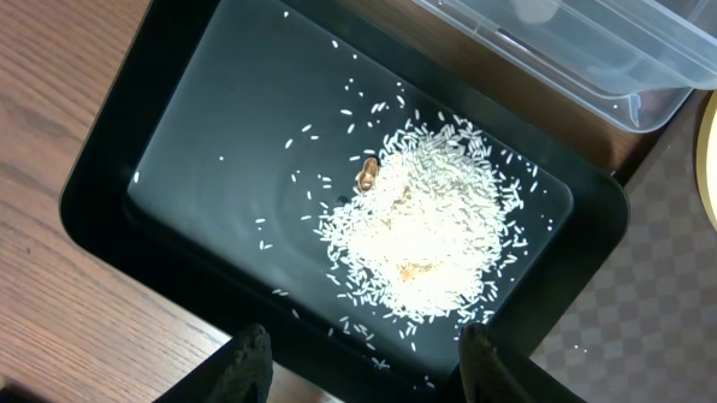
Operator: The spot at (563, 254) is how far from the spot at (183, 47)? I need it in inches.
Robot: 10.1 inches
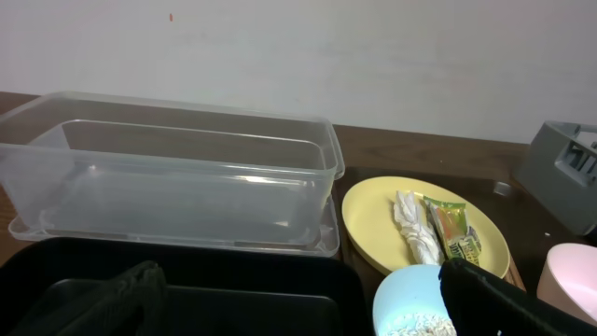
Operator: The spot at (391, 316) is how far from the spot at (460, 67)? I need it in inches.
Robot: 19.5 inches
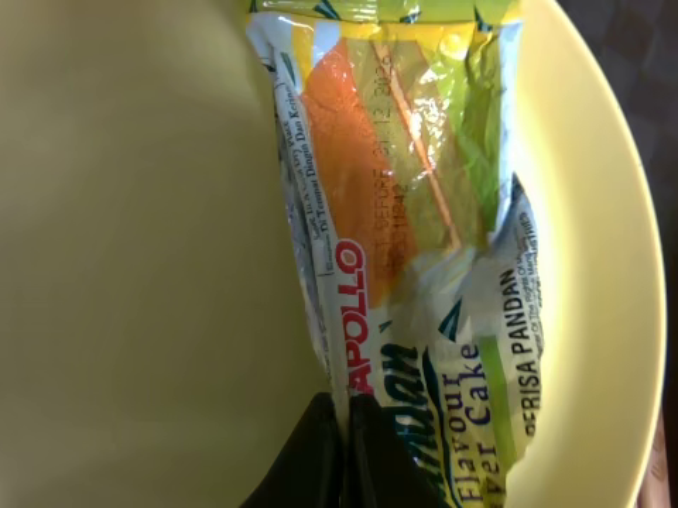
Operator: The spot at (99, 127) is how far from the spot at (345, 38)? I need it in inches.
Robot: 2.1 inches
